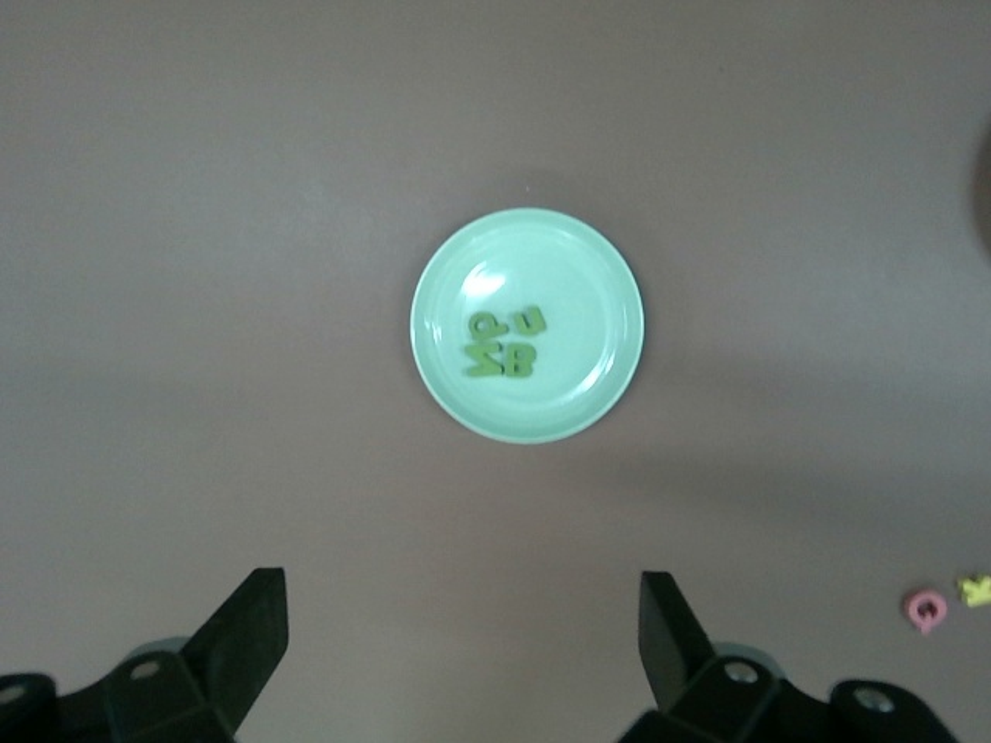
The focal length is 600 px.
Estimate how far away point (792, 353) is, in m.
0.527
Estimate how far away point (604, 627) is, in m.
0.573
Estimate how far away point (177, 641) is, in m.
0.578
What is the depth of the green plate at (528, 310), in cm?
51.5
